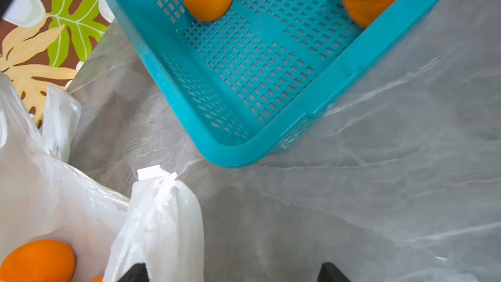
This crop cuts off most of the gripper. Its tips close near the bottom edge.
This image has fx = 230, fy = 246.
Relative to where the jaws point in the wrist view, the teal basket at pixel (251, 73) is 41 mm up.
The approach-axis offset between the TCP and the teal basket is 222 mm.
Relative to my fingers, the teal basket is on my right.
